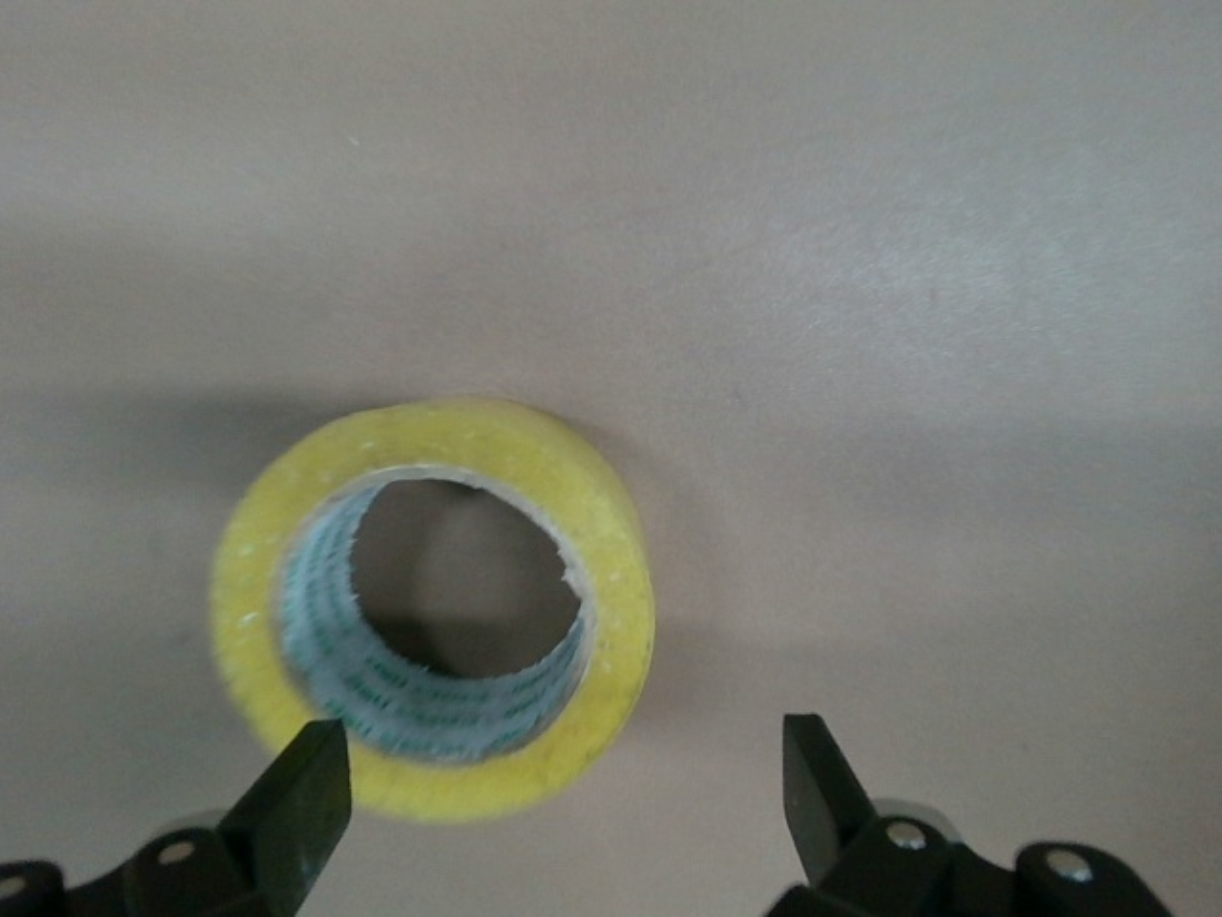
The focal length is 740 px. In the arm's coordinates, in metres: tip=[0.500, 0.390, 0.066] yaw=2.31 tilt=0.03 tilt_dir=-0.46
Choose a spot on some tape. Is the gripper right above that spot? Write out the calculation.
Tape: pixel (447, 749)
Where the gripper would land: (574, 692)
Gap right in the image ≈ -0.034 m
Gap up in the image ≈ -0.018 m
Image right, in the arm's axes = (cos(yaw), sin(yaw)) = (cos(2.31), sin(2.31)) = (-0.674, 0.739)
Image up, in the arm's axes = (-sin(yaw), cos(yaw)) = (-0.739, -0.674)
Move = gap right × image right + gap up × image up = -0.034 × (-0.674, 0.739) + (-0.018) × (-0.739, -0.674) = (0.036, -0.013) m
Goal = tip + move = (0.500, 0.390) + (0.036, -0.013) = (0.536, 0.377) m
Length of the move = √(0.036² + (-0.013)²) = 0.038 m
Lined up (within 0.02 m)? 0.038 ≥ 0.02, so no
